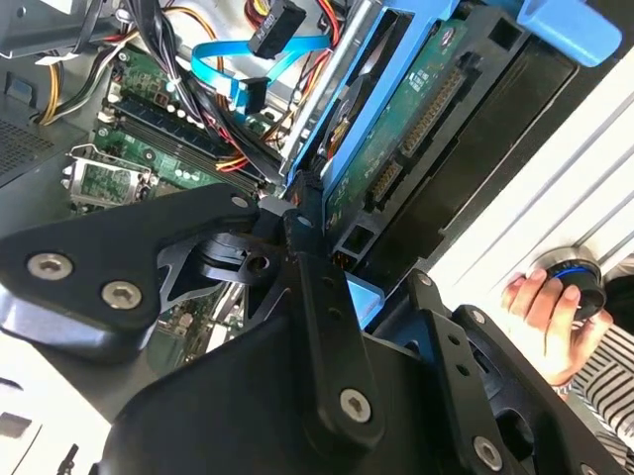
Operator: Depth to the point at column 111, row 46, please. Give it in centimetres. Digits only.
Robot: 30.4
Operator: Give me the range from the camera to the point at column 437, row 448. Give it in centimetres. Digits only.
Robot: 6.9
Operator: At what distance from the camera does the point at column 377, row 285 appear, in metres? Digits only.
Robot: 0.128
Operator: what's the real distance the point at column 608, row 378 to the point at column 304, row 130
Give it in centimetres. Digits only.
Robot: 68.4
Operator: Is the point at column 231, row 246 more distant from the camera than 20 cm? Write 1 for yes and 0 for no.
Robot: 0
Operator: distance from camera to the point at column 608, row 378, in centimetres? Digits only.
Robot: 61.7
